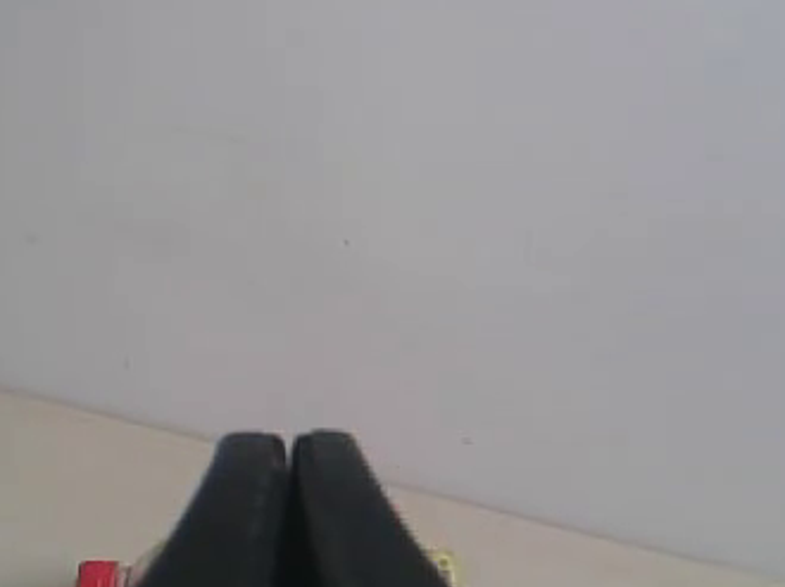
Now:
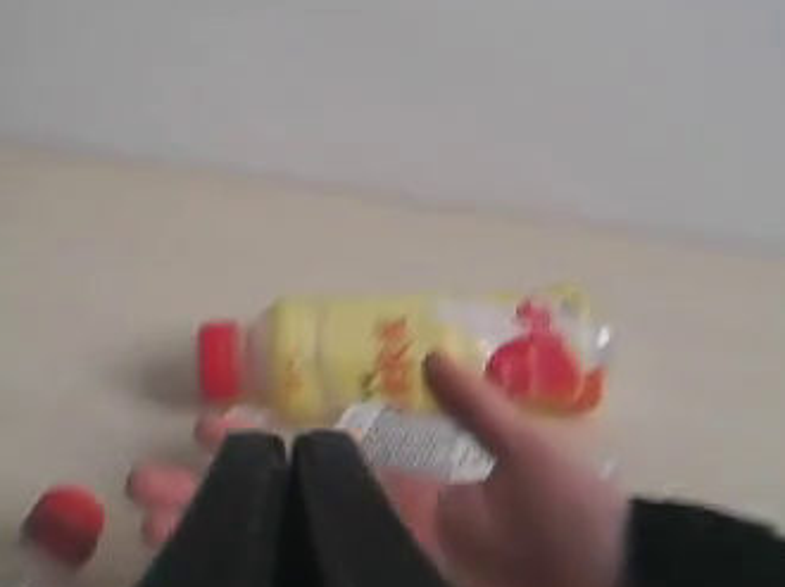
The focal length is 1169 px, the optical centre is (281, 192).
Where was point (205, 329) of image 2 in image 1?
[84, 568]
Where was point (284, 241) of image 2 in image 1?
[165, 493]
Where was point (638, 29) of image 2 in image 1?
[507, 317]
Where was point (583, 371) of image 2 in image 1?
out of view
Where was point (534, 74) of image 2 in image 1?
[413, 350]
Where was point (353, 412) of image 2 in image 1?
out of view
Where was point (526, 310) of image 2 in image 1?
hidden
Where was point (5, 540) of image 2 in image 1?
out of view
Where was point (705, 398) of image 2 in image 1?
out of view
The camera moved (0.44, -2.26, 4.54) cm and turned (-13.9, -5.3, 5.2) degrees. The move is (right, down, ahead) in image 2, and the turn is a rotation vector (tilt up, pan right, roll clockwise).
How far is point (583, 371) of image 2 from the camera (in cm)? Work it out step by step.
Match in image 1: out of view, so can't triangulate
Depth by eye ≈ 55.4 cm
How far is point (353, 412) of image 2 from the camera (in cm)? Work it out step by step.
Match in image 1: out of view, so can't triangulate
Depth by eye ≈ 50.2 cm
